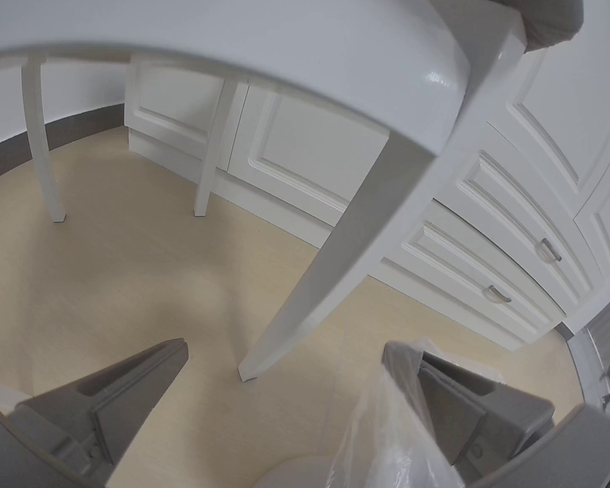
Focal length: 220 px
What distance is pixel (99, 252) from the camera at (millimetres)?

299 millimetres.

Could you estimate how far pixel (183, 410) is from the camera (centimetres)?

21.8 centimetres.

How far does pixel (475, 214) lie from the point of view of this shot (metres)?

0.400 metres.

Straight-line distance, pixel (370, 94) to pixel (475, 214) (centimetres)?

50.1 centimetres.

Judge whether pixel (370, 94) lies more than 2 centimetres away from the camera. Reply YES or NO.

YES.

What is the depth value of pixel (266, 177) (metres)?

0.481 metres.

